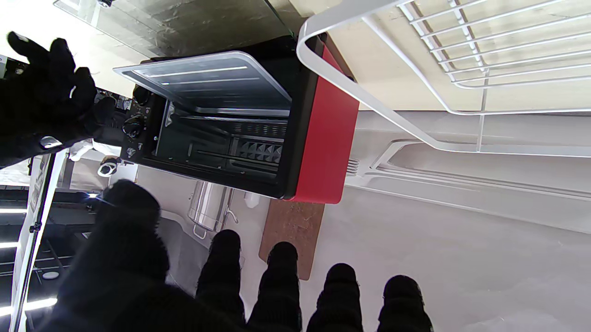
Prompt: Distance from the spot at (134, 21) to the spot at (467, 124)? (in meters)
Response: Close to 0.538 meters.

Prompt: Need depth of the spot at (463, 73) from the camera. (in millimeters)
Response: 298 millimeters.

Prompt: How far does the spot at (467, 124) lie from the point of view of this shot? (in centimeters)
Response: Its depth is about 42.3 centimeters.

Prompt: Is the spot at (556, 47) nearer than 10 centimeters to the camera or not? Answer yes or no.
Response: No

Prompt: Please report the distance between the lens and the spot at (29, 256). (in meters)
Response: About 0.933 meters.

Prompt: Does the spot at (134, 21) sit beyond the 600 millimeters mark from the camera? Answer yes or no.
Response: No

